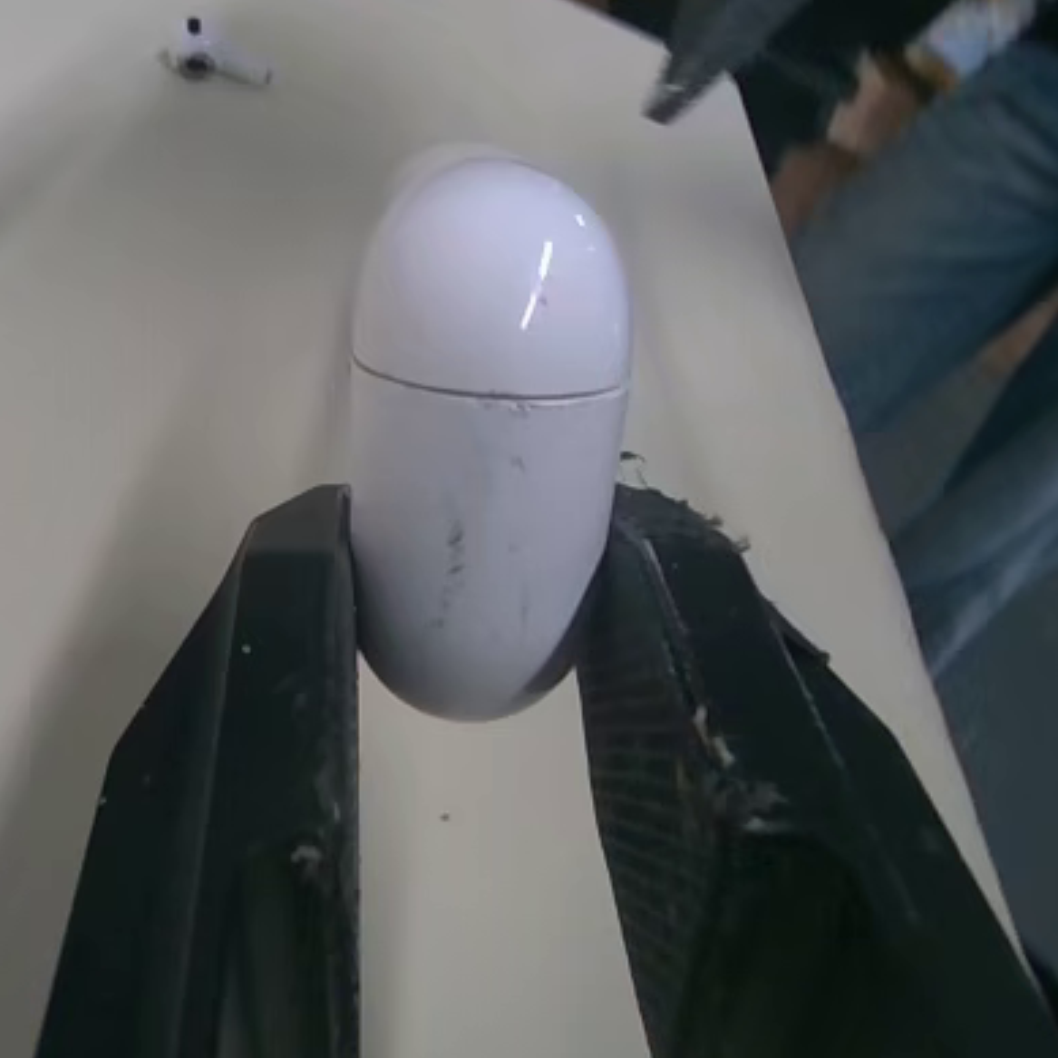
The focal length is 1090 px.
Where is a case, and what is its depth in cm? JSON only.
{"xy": [488, 433], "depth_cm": 7.3}
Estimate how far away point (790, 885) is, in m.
0.060
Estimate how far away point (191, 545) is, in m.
0.165
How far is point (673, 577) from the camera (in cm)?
7.3
